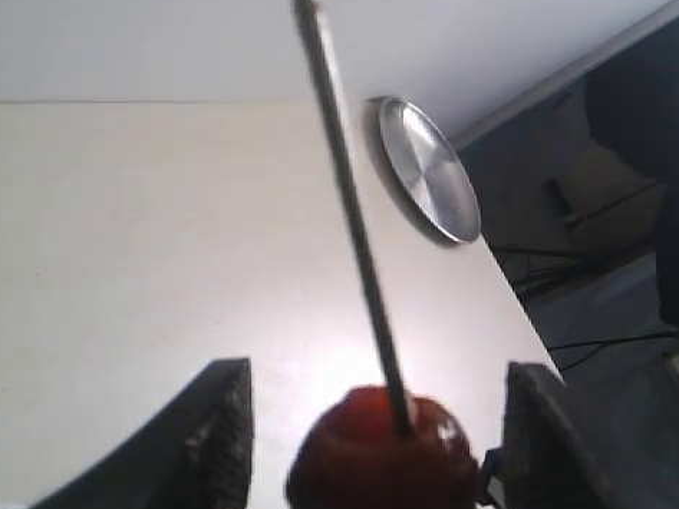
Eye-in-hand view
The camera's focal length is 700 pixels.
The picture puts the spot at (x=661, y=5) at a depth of 1231 mm.
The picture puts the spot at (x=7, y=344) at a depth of 348 mm.
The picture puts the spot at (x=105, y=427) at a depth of 367 mm.
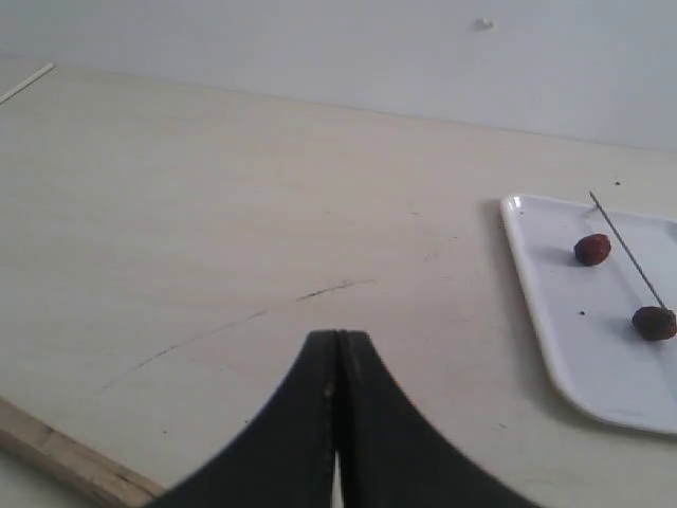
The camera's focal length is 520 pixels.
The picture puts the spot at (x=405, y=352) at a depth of 353 mm.
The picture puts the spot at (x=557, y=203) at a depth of 526 mm.
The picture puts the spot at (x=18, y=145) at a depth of 504 mm.
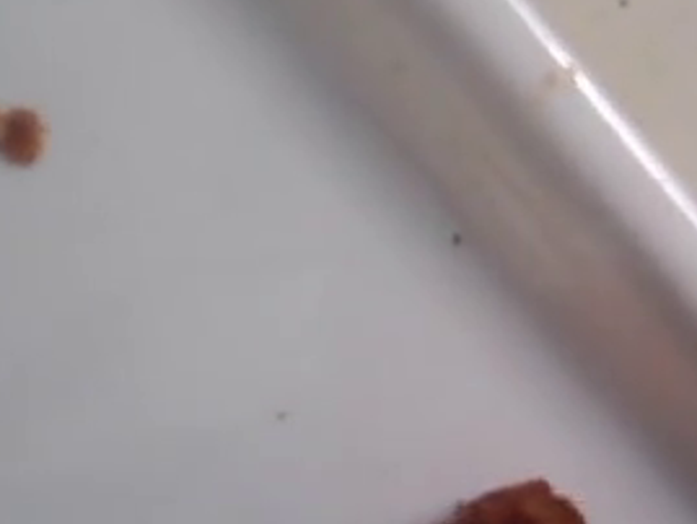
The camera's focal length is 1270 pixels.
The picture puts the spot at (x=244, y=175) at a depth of 127 mm.
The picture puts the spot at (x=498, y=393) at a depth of 127 mm.
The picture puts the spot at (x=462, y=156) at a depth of 124 mm.
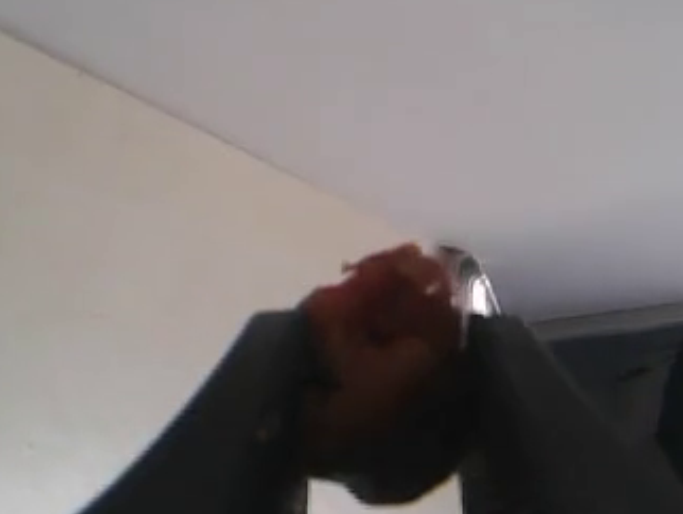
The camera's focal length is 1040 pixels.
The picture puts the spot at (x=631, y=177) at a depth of 732 mm.
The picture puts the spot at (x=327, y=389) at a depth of 114 mm.
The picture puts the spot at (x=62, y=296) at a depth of 411 mm.
